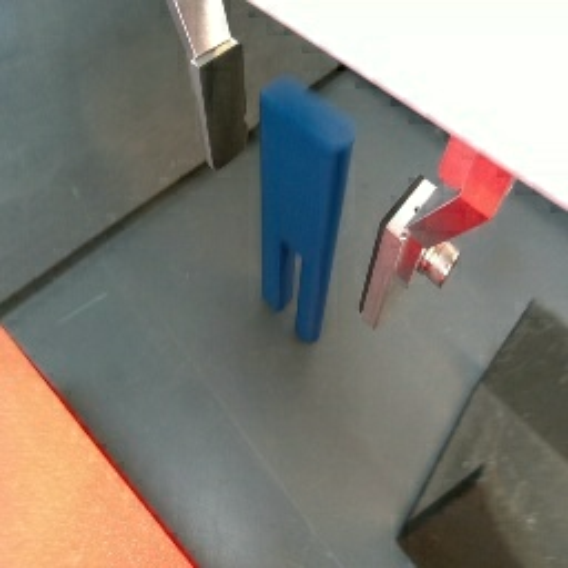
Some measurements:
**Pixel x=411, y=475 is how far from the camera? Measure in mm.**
Roughly 165 millimeters from the viewpoint.

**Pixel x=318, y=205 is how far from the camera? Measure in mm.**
Roughly 133 millimeters from the viewpoint.

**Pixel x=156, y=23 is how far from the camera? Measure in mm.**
Roughly 233 millimeters from the viewpoint.

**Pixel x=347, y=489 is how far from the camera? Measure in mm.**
Roughly 161 millimeters from the viewpoint.

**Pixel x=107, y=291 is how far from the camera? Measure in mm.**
Roughly 210 millimeters from the viewpoint.

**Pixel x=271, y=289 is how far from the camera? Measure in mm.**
Roughly 196 millimeters from the viewpoint.

